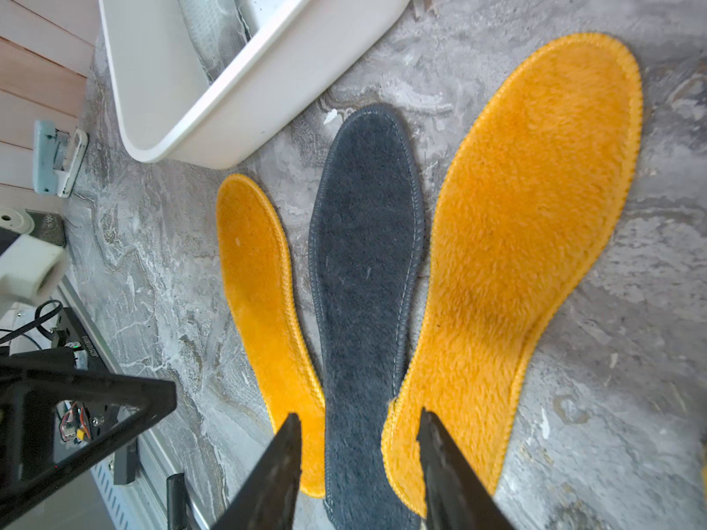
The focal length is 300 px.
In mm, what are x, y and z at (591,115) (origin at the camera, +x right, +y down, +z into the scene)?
(110, -64, 132)

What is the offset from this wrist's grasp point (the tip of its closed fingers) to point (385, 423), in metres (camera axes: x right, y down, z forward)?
(0.015, 0.036, 0.076)

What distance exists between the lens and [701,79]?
4.69 inches

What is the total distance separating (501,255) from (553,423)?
0.081 meters

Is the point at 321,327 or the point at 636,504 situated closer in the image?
the point at 636,504

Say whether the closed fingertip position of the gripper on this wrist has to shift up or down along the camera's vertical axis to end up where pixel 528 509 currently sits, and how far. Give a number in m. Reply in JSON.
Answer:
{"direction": "down", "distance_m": 0.064}

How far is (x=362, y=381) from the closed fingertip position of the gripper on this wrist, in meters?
0.091

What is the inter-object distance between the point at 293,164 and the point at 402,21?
11.8cm

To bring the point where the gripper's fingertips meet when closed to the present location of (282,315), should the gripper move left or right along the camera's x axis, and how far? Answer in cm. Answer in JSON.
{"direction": "left", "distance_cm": 5.7}

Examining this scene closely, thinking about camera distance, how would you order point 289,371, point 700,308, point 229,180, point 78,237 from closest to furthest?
point 700,308
point 289,371
point 229,180
point 78,237

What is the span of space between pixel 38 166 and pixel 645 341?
0.664 meters

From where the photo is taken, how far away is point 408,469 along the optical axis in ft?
0.541

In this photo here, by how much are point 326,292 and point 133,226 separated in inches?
11.92

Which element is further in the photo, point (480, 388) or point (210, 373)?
point (210, 373)

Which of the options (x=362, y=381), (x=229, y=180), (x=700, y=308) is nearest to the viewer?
(x=700, y=308)

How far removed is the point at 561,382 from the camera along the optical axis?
141 mm

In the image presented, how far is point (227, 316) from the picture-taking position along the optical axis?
0.887 feet

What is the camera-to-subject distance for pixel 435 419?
8.7cm

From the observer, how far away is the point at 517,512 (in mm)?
149

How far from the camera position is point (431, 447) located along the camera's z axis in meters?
0.080

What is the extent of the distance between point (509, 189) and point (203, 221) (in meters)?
0.269

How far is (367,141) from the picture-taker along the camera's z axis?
0.631 ft

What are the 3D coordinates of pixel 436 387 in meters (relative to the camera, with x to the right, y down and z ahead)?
(0.044, 0.061, 0.158)

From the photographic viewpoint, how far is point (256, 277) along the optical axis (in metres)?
0.242

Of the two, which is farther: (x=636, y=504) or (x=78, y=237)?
(x=78, y=237)

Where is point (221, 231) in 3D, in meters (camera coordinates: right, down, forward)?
(-0.117, -0.028, 0.268)

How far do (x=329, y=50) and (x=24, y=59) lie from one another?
57.3 centimetres
